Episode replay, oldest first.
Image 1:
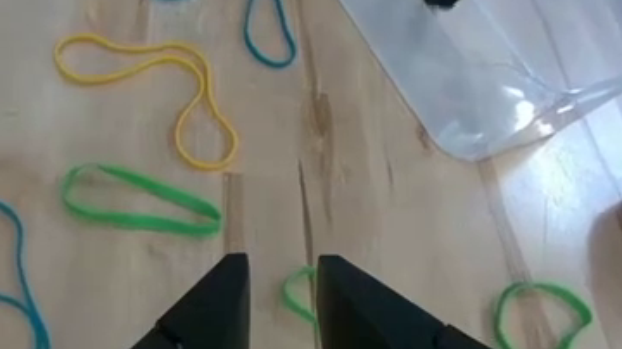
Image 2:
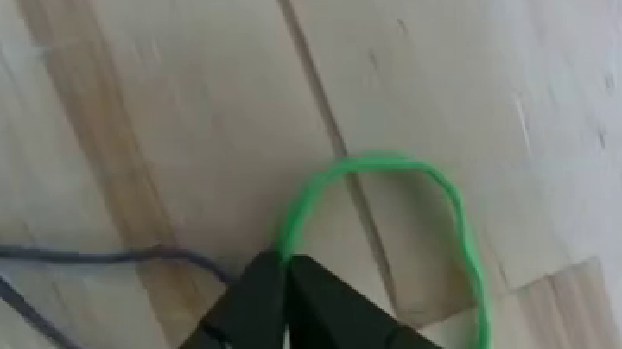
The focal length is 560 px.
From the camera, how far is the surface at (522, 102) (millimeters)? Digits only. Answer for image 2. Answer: 114
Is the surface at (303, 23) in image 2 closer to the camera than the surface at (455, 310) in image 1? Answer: yep
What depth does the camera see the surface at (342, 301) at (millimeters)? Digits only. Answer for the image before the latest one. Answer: 91
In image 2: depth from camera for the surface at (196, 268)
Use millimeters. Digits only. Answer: 106
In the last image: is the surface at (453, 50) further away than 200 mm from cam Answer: nope
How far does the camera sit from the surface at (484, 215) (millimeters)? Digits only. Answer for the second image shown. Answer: 116
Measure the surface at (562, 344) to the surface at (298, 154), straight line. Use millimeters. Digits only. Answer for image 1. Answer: 175
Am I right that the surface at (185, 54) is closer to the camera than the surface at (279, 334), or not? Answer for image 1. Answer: nope
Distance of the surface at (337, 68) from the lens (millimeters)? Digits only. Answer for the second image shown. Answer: 107
